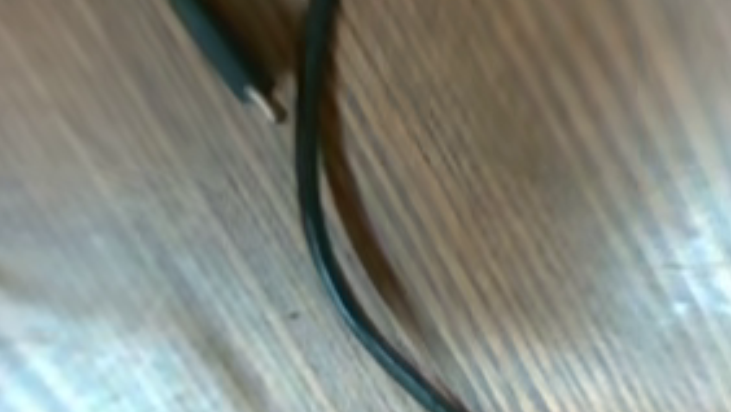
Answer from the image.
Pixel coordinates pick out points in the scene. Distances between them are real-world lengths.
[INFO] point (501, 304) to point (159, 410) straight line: 0.081 meters
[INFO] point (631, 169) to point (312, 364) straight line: 0.081 meters
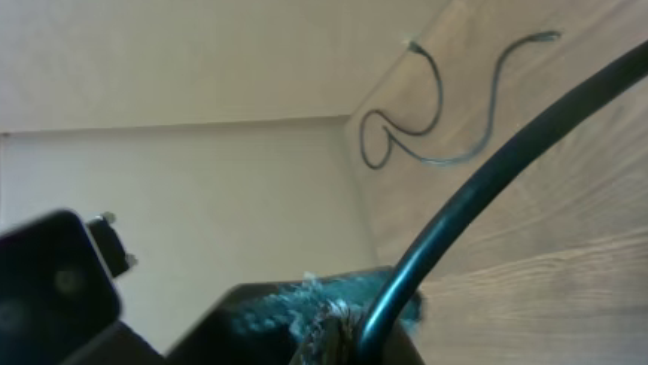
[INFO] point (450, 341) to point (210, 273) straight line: 0.450 meters
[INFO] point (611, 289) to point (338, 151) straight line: 0.674 meters
